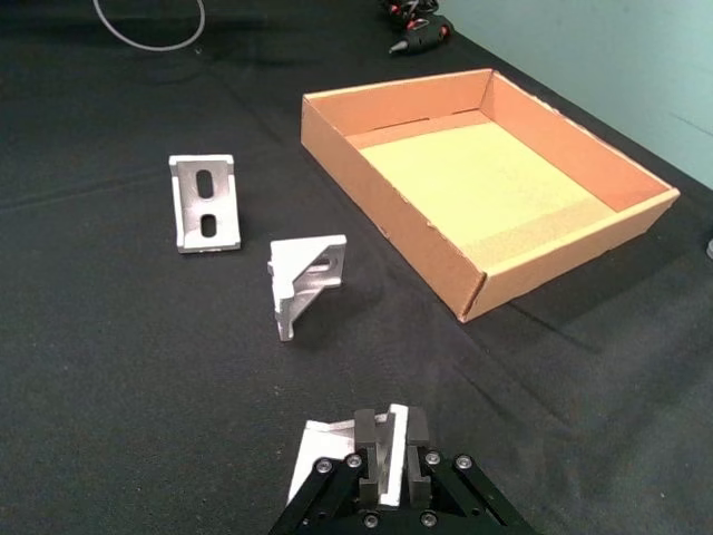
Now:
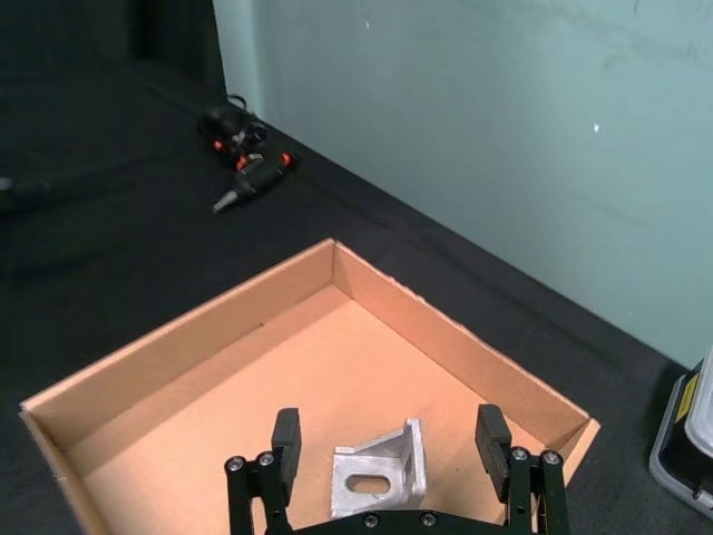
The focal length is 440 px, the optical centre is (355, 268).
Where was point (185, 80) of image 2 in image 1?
out of view
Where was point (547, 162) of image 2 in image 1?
[666, 87]
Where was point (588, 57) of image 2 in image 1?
out of view
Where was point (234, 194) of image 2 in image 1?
[405, 43]
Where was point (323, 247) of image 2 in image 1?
[483, 72]
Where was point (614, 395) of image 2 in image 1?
[689, 215]
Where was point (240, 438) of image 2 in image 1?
[416, 166]
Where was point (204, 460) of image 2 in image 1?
[394, 170]
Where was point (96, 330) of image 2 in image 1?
hidden
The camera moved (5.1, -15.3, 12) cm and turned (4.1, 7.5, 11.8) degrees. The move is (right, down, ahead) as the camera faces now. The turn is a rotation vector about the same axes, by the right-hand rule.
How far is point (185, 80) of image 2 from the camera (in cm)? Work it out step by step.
In image 1: out of view, so can't triangulate
Depth by eye ≈ 61.9 cm
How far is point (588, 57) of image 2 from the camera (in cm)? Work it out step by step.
In image 1: out of view, so can't triangulate
Depth by eye ≈ 49.7 cm
